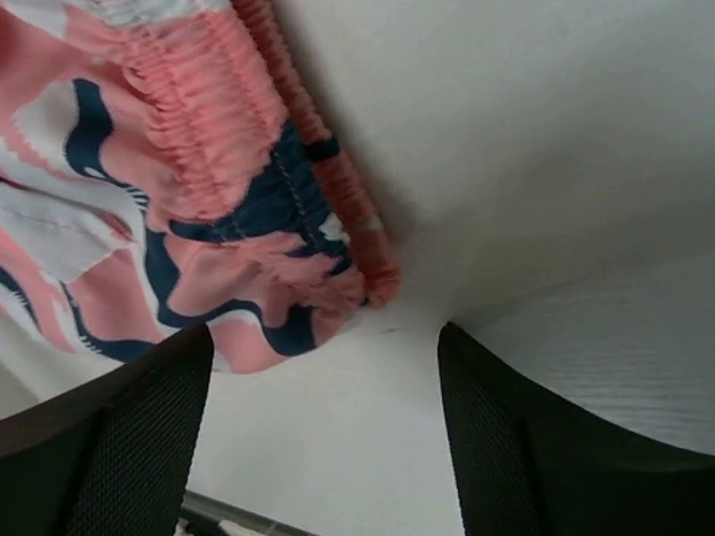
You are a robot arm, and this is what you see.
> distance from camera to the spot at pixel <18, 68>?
about 131 millimetres
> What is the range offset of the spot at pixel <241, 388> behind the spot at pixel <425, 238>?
about 135 millimetres
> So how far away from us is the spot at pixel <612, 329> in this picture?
about 115 millimetres
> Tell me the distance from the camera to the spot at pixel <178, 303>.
about 152 millimetres
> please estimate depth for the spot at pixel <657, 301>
about 105 millimetres
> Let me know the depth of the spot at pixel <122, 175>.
about 121 millimetres
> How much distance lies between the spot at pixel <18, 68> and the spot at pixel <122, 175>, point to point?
about 40 millimetres
